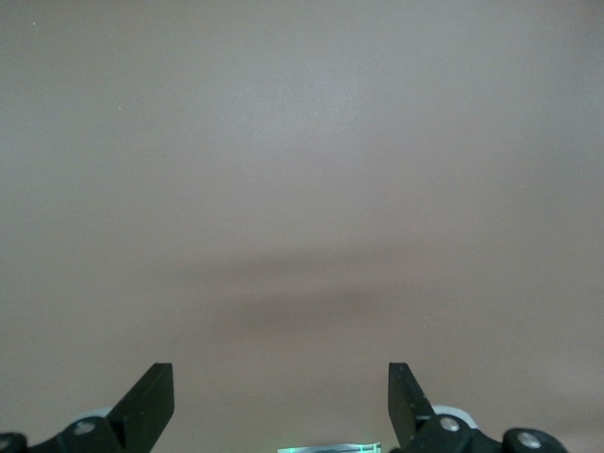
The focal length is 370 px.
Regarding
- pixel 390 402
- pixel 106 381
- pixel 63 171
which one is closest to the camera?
pixel 390 402

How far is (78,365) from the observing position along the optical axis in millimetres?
651

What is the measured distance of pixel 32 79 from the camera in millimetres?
568

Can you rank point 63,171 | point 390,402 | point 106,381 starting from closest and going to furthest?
point 390,402 → point 63,171 → point 106,381

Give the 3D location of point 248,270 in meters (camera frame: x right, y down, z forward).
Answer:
(-0.096, 0.068, 0.625)

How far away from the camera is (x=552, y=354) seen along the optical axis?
2.155ft

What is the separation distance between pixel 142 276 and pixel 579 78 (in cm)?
78.5

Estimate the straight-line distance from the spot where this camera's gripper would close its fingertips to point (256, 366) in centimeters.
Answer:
52.9

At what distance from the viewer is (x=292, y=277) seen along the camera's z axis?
2.059 ft

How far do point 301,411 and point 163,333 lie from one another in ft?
0.95

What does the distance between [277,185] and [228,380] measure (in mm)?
363

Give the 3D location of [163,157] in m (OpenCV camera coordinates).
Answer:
(-0.229, -0.119, 0.591)

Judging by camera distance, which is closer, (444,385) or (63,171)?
(63,171)

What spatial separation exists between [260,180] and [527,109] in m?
0.45

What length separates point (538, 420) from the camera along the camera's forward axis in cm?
67.9

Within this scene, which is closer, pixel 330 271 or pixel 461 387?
pixel 330 271

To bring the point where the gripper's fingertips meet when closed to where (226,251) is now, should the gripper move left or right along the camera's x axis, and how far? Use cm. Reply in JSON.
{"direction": "left", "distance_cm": 12.1}

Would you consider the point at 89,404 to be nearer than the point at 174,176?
No

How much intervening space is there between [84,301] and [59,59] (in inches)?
15.53

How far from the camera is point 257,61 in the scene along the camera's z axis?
1.862 feet

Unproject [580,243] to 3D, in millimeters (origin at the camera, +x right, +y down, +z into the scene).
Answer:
(475, 21, 623)

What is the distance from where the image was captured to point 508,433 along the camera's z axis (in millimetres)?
98

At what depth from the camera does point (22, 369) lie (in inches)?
25.59

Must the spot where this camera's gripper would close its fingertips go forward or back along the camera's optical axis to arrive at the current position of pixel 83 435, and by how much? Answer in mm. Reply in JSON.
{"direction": "back", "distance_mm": 64}

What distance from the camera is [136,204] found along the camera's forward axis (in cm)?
60.3

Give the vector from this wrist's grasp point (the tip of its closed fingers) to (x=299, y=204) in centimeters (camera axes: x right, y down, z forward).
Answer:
(0.2, -10.6, 44.2)

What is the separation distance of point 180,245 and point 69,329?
0.26 metres
